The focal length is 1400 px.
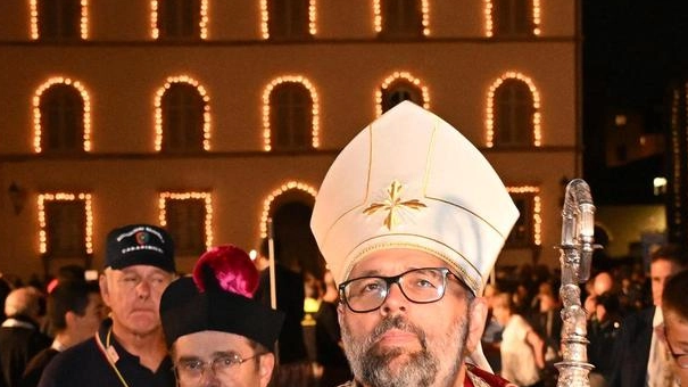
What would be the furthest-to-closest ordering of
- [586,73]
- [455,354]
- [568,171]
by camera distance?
1. [586,73]
2. [568,171]
3. [455,354]

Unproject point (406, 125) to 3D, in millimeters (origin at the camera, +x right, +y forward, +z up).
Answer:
(166, 3723, 180)

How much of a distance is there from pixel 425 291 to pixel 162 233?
326cm

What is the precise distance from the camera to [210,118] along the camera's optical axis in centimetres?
3947

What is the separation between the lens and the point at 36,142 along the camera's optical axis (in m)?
39.1

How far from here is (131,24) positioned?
3916cm

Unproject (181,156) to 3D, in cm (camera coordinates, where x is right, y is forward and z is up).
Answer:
(-453, 3926, 103)

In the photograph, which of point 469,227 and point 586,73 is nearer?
point 469,227

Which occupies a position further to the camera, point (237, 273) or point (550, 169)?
point (550, 169)

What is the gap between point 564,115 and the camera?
39.3 meters

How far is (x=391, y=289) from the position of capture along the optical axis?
348 cm

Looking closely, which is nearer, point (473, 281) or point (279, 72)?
point (473, 281)

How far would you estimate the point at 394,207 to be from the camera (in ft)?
11.8

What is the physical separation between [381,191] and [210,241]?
35.5m

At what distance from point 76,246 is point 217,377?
34.9m

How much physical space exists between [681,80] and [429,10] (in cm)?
1019

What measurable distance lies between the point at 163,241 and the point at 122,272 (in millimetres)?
347

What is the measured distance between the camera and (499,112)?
39285 millimetres

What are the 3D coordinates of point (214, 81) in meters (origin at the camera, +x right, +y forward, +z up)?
(-3.63, 39.48, 3.15)

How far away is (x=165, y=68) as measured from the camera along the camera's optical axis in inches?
1547

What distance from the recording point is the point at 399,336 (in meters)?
3.42

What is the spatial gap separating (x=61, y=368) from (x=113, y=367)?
23cm

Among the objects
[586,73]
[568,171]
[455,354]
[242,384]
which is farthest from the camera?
[586,73]
